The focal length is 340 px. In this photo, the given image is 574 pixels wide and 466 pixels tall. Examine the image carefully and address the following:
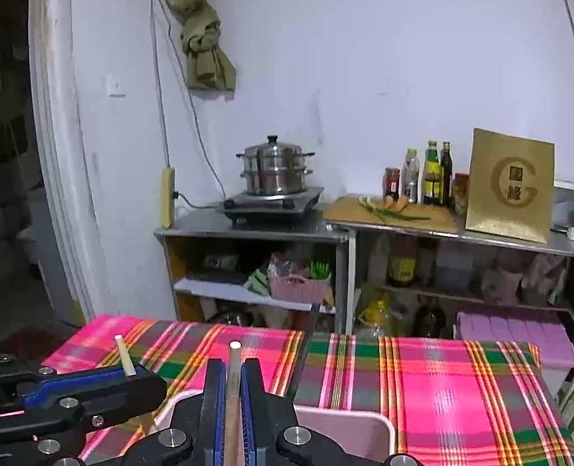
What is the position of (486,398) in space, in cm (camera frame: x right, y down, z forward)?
(26.8, 19.5, 34.8)

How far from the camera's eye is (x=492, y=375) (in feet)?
1.275

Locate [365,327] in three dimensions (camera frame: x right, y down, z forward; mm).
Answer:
(321, 365, 1309)

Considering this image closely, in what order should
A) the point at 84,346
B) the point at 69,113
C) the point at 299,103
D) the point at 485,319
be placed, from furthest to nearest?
the point at 299,103, the point at 485,319, the point at 69,113, the point at 84,346

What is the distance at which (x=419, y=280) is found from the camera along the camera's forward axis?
135.8 centimetres

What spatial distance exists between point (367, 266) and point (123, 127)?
1077 mm

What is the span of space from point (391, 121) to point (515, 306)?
915 millimetres

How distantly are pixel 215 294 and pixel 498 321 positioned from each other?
3.831ft

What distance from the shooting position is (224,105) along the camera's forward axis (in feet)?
5.121

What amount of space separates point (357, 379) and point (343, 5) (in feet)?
4.840

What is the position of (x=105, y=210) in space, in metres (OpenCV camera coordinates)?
(-0.607, -0.091, 1.046)

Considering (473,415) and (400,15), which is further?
(400,15)

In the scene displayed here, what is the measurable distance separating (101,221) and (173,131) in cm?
50.4

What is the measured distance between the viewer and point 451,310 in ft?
4.390

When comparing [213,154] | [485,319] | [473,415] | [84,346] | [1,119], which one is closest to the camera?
[473,415]

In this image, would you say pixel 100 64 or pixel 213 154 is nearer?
pixel 100 64

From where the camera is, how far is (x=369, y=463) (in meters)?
0.067

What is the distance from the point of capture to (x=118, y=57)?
1.030m

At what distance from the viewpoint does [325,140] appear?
1464 millimetres

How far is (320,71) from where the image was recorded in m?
1.382

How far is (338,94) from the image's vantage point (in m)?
1.391

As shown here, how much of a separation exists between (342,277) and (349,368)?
0.698 m

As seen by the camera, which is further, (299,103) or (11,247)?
(11,247)
